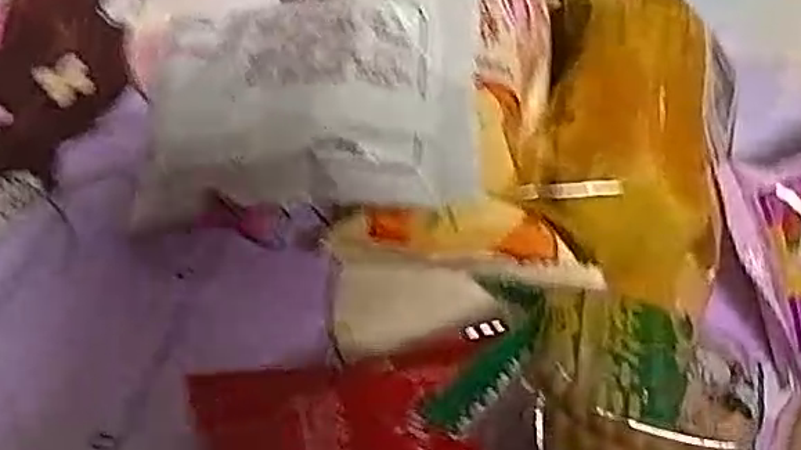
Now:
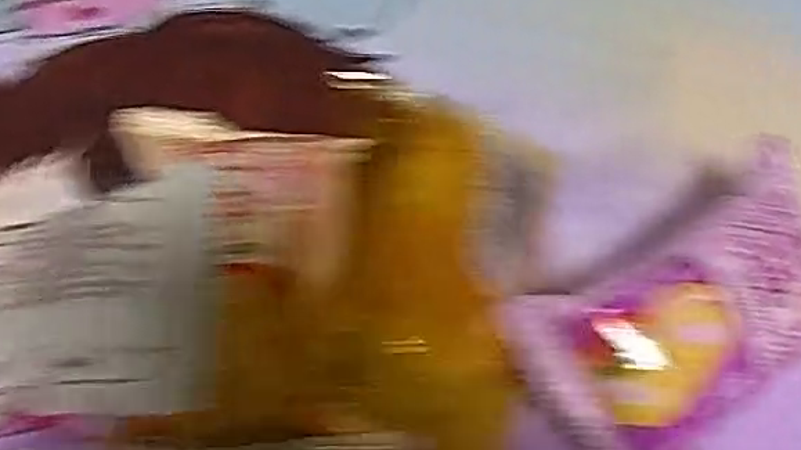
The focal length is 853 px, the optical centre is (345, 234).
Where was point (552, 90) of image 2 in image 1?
out of view
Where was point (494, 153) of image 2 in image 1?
[705, 28]
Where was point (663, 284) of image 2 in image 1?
out of view
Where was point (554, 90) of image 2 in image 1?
out of view
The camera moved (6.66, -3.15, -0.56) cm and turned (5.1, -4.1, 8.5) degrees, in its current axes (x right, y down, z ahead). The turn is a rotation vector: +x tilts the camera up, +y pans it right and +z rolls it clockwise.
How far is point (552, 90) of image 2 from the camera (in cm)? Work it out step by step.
Same point in image 1: out of view, so can't triangulate
Depth ≈ 28.5 cm
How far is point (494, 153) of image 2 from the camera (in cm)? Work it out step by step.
Same point in image 1: (705, 28)
Lens distortion: too large to triangulate
Depth ≈ 21.6 cm
